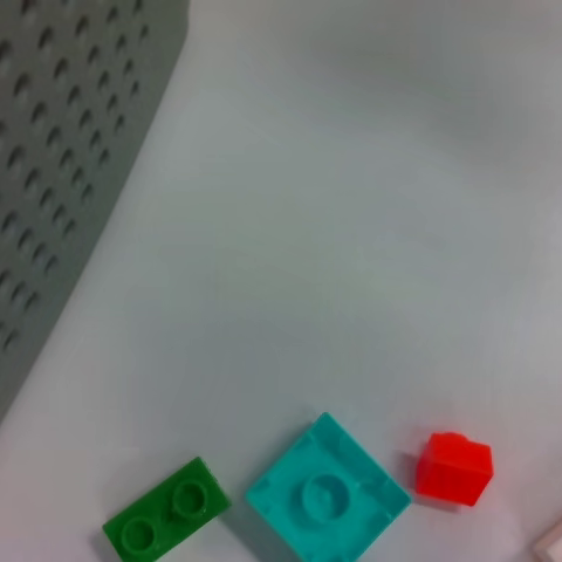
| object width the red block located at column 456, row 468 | 1.8 centimetres |
